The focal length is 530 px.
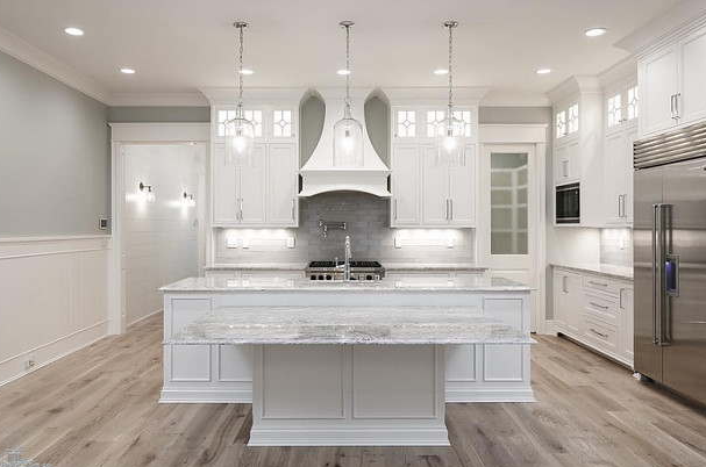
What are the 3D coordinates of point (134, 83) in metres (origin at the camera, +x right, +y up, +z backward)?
(-2.36, 1.63, -5.71)

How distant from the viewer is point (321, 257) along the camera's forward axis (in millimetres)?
6281

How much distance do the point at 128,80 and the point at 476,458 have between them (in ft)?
16.4

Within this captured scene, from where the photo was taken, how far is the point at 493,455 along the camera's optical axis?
9.59ft

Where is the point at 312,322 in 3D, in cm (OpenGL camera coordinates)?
(-22, -49, -289)

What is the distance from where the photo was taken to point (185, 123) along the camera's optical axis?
20.4 ft

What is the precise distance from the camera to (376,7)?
149 inches

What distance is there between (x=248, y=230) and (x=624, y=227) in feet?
13.2

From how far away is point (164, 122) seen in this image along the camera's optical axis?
6.25m

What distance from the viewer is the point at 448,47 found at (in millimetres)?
4635

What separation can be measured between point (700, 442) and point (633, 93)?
3.24 m

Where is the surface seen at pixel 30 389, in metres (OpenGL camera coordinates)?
(-2.49, -1.21, -4.08)

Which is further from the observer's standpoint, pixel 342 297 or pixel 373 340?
pixel 342 297

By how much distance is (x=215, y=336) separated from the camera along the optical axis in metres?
2.48

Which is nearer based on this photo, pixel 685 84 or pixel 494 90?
pixel 685 84

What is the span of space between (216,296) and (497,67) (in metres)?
3.48

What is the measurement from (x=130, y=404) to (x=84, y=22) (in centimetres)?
288

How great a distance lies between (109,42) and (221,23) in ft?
3.70

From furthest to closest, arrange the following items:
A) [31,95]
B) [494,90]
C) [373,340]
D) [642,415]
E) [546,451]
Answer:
[494,90]
[31,95]
[642,415]
[546,451]
[373,340]

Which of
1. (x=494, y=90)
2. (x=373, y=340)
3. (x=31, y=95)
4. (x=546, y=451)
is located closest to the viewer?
(x=373, y=340)

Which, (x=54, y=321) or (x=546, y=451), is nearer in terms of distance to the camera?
(x=546, y=451)

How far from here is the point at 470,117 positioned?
606 centimetres

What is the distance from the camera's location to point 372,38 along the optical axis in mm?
4406
